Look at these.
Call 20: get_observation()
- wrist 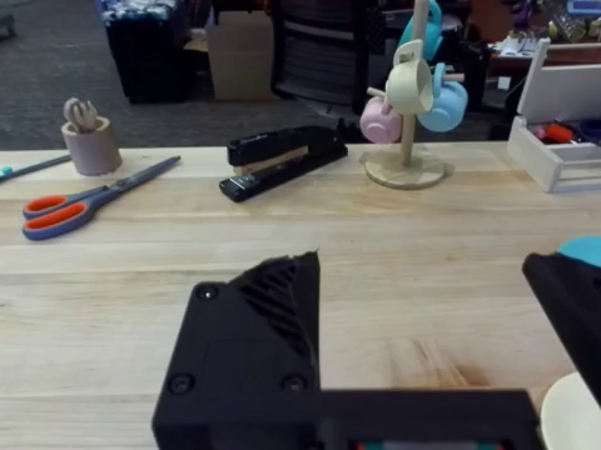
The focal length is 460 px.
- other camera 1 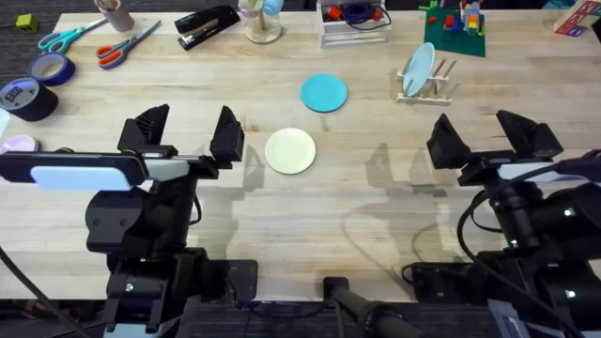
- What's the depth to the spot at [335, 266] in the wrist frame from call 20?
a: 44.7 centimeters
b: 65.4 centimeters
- a
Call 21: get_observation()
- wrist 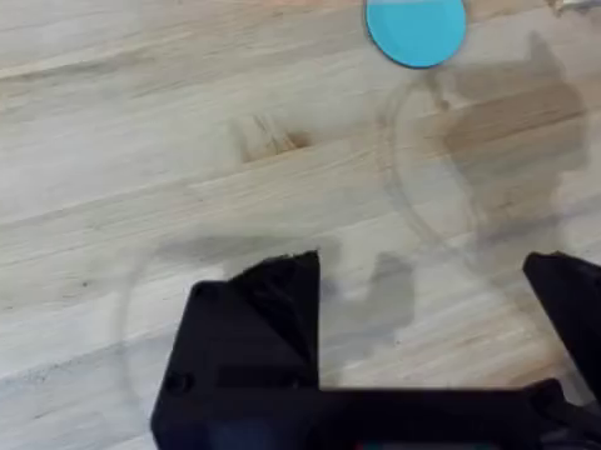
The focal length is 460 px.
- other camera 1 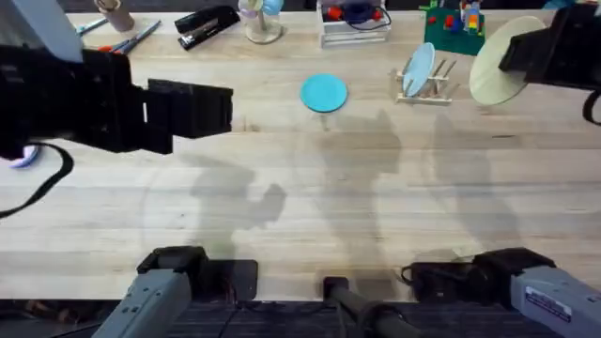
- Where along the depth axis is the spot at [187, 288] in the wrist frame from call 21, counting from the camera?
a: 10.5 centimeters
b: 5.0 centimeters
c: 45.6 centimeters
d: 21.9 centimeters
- c
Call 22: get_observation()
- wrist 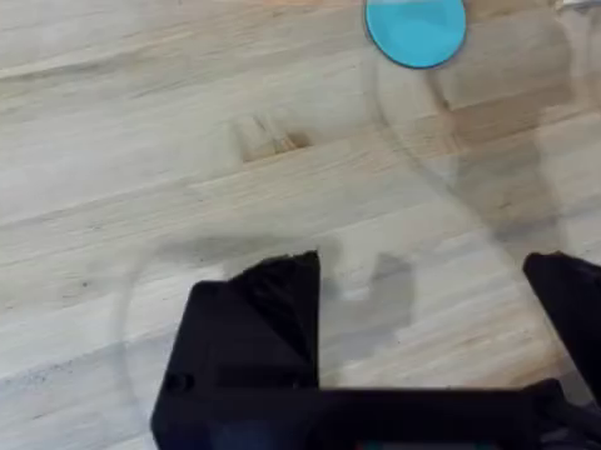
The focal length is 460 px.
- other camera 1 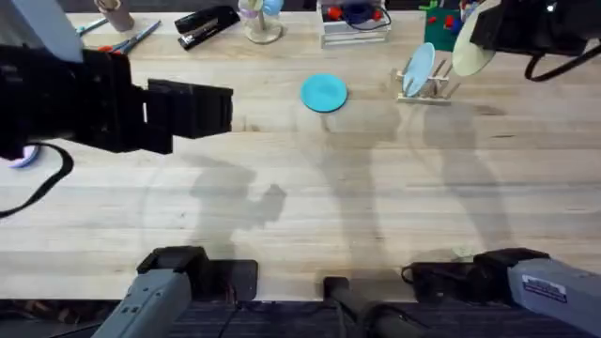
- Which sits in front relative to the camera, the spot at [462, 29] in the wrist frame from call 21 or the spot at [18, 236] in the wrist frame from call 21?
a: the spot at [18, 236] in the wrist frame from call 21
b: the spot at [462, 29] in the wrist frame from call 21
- a
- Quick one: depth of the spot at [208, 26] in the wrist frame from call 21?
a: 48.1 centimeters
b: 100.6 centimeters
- a
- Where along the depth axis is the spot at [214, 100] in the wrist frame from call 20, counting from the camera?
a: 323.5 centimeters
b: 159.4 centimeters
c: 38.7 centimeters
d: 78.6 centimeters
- a
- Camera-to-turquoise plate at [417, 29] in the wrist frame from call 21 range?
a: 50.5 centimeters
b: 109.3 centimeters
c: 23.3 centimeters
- a
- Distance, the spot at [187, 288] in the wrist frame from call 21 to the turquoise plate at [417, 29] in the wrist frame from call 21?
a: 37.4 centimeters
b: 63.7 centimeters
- a
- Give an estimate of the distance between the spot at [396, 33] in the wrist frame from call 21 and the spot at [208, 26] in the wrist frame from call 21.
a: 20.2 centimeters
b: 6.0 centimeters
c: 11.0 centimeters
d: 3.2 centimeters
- a
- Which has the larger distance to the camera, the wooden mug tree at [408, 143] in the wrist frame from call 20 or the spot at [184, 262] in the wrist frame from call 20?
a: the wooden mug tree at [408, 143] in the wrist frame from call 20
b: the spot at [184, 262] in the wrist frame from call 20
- a
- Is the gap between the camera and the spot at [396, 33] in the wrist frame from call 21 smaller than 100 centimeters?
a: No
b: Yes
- b
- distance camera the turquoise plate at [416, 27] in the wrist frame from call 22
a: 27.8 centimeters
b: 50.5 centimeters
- b
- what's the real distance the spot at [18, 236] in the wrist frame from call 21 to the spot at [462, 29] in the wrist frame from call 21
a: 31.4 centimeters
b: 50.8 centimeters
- b
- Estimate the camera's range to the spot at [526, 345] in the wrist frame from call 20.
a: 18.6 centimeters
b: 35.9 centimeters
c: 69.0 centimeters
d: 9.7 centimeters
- b
